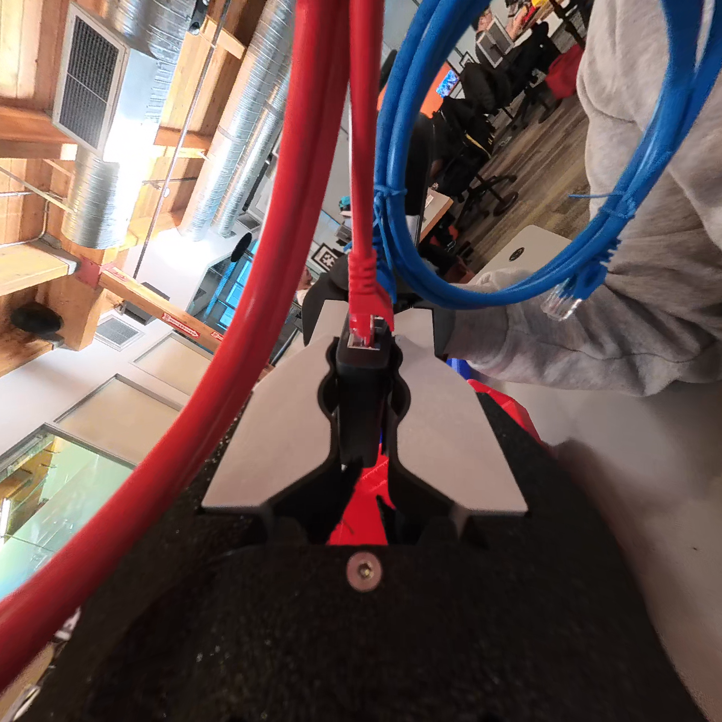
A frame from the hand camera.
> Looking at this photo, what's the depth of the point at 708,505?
I'd say 0.21 m.
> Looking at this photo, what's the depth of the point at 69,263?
I'd say 3.08 m.
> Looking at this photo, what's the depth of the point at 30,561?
I'd say 2.60 m.
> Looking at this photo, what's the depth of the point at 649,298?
I'd say 0.24 m.
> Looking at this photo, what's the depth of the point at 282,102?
I'd say 4.33 m.
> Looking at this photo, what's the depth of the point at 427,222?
I'd say 1.74 m.
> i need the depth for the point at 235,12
Its depth is about 3.55 m.
